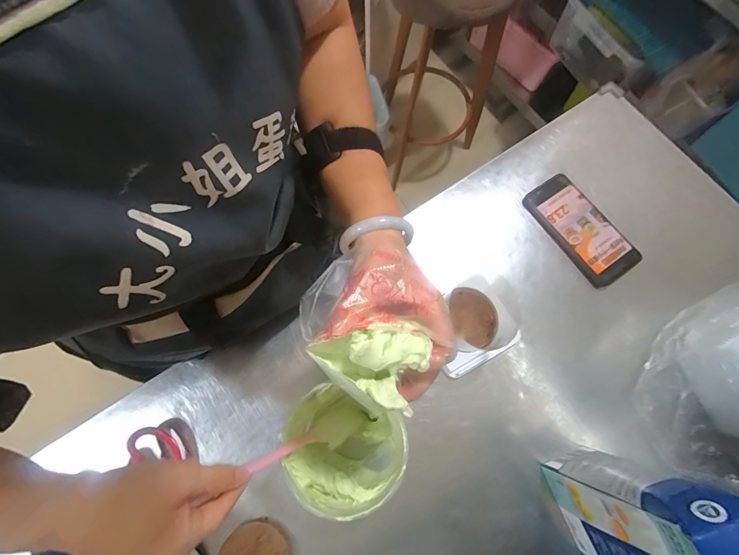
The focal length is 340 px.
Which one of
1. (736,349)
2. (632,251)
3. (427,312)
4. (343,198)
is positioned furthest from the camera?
(632,251)

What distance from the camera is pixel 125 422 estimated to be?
0.412 meters

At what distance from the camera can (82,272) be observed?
0.186 meters

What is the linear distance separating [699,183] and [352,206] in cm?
52.8

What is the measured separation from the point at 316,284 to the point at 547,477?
352 mm

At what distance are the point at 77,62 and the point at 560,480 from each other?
492mm

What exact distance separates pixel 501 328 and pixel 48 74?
1.419 ft

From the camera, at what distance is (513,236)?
48.3 centimetres

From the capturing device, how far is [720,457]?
1.234 ft

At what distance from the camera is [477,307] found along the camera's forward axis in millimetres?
433

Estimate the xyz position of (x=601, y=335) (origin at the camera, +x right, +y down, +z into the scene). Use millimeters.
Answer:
(303, 76, 451)

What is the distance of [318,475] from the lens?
347 mm

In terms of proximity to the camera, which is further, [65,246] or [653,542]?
[653,542]

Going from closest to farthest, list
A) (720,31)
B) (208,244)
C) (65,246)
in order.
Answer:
(65,246) → (208,244) → (720,31)

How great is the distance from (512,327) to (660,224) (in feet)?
0.962

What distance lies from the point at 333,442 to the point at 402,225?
23.3 cm

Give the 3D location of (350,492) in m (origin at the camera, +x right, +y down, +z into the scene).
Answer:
(-0.019, 0.214, 0.342)

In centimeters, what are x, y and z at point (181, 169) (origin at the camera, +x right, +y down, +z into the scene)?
(-10.5, -6.0, 19.1)

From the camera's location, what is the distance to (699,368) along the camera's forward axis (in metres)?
0.365

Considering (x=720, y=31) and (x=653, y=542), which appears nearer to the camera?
(x=653, y=542)

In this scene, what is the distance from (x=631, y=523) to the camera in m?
0.283

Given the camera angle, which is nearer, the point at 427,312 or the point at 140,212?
the point at 140,212

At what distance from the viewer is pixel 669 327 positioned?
40.7 cm
